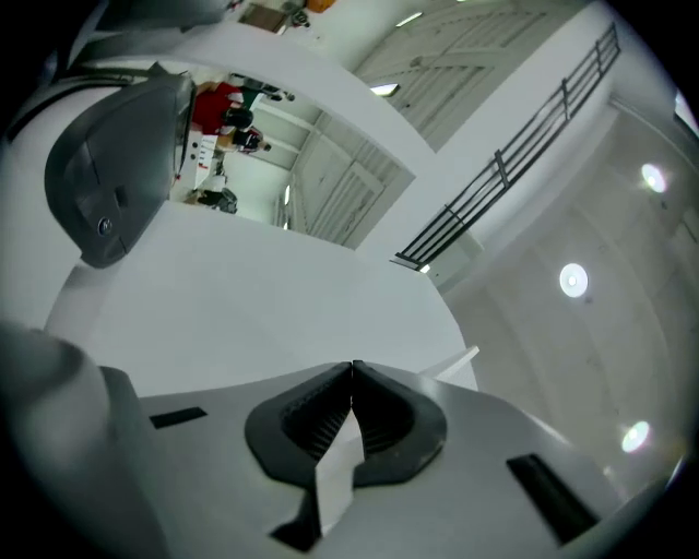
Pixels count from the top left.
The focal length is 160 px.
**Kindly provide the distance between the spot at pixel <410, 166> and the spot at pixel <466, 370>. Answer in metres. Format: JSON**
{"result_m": 1.814}

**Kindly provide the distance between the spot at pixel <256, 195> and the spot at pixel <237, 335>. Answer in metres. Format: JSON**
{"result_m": 6.282}

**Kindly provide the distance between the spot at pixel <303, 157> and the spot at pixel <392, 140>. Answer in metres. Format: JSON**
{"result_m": 5.260}

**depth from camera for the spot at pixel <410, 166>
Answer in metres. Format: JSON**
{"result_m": 0.926}

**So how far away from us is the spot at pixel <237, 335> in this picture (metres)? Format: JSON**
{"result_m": 0.518}

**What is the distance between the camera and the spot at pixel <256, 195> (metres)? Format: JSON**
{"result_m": 5.070}

